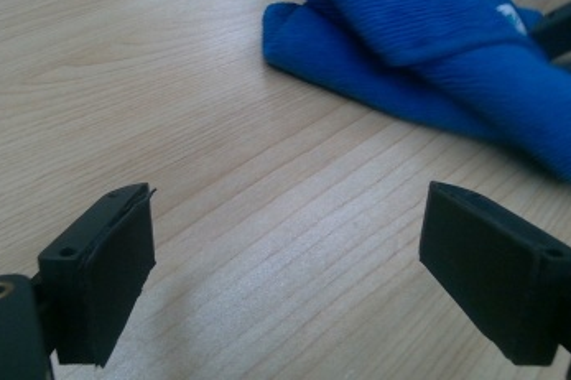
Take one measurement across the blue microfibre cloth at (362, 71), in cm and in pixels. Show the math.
True size ≈ 12.6 cm
Edges: (264, 22), (502, 141)
Size in pixels = √((502 − 264)² + (141 − 22)²) = 266 px
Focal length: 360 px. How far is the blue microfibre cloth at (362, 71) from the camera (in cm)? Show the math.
Depth = focal length × true size / size in pixels = 360 × 12.6 / 266 = 17.1 cm
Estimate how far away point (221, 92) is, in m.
0.173
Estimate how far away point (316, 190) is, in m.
0.146
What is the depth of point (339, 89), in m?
0.169
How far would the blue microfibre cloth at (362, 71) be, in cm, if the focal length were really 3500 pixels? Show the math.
Depth = focal length × true size / size in pixels = 3500 × 12.6 / 266 = 165.8 cm
